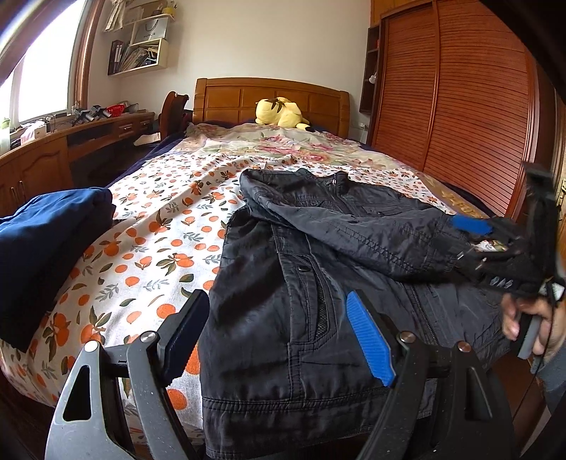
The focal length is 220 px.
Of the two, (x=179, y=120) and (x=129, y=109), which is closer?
(x=179, y=120)

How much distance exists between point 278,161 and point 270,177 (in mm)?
275

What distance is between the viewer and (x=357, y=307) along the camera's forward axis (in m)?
0.104

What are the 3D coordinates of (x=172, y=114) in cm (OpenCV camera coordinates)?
(-66.2, -77.5, 109.9)

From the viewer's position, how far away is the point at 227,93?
5.211 ft

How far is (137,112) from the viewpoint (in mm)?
1486

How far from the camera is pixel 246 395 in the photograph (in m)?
0.123

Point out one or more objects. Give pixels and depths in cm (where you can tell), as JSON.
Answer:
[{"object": "folded blue garment", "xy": [46, 248]}, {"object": "orange-fruit print sheet", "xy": [159, 248], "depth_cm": 30.8}, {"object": "desk", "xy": [71, 142]}, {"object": "wooden wardrobe", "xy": [460, 106]}, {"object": "black jacket", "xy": [318, 283], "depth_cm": 23.6}, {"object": "yellow plush toy", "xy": [281, 111], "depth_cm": 155.4}]

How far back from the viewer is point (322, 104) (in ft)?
5.741

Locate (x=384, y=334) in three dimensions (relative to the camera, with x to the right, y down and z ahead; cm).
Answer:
(4.4, 4.0, 7.6)

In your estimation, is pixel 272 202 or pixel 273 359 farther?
pixel 272 202

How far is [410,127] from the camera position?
1.152 meters

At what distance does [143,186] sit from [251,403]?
61.1 centimetres

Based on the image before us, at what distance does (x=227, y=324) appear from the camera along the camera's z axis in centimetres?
16.8

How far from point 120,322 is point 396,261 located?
333mm

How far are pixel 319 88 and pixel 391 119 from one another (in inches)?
29.79

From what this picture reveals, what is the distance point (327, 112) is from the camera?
5.852 ft

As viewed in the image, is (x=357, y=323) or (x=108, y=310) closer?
(x=357, y=323)
